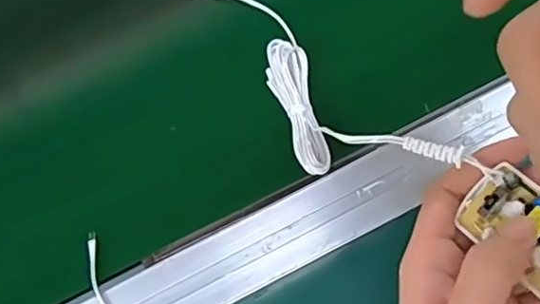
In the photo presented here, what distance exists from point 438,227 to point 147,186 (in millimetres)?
278

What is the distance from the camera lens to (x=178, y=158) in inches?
19.84

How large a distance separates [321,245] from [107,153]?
224mm

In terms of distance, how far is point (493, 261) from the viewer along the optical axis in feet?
0.745

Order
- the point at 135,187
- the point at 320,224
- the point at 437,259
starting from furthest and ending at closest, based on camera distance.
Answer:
the point at 135,187
the point at 320,224
the point at 437,259

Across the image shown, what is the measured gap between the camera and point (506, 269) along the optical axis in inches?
8.87

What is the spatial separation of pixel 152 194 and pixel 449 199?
27.5 centimetres

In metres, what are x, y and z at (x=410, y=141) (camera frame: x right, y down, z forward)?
(0.069, -0.005, 0.284)

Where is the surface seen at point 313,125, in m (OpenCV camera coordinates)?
(0.026, -0.015, 0.341)

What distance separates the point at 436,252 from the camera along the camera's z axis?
0.263 metres

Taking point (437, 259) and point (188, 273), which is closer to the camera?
point (437, 259)

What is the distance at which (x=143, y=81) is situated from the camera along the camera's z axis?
0.509 meters

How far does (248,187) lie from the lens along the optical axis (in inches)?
20.29

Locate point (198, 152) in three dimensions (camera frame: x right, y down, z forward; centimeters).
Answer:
(-5.9, 0.0, 51.1)

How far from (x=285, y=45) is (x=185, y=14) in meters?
0.197

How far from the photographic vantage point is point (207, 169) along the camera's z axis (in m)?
0.509

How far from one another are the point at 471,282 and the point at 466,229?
5.2cm

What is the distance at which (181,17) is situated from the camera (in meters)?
0.529

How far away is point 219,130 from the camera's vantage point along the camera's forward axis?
20.51 inches

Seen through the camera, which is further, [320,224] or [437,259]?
[320,224]

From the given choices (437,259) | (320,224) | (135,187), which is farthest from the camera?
(135,187)

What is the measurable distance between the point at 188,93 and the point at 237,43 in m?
0.064
